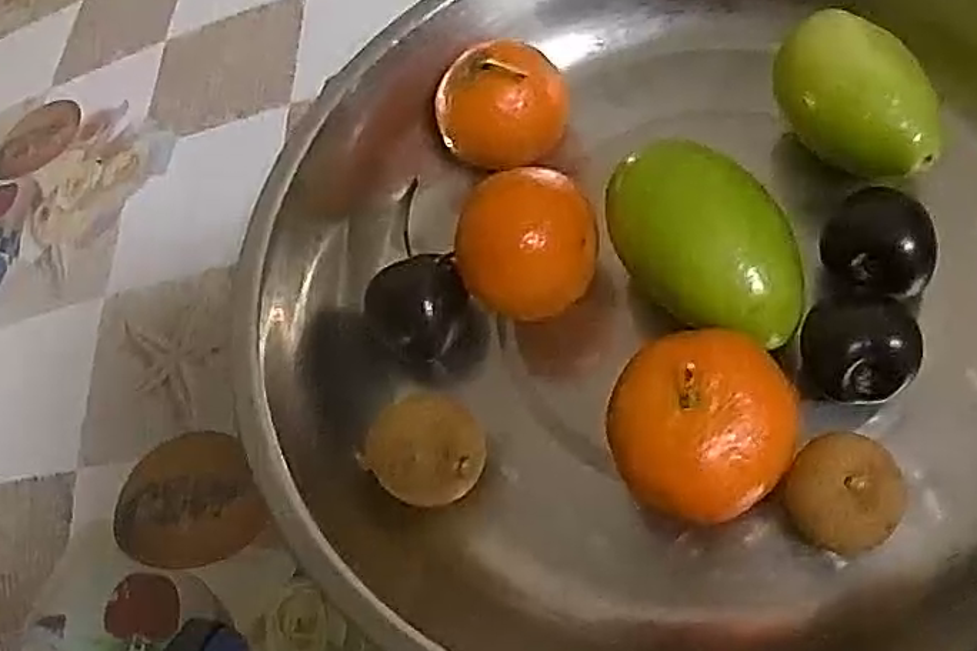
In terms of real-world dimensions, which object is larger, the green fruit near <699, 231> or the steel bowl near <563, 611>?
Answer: steel bowl
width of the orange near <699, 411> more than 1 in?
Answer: yes
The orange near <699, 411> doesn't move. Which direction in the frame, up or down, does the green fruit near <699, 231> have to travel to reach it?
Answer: down
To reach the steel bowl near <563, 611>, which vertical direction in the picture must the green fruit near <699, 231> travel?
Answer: down
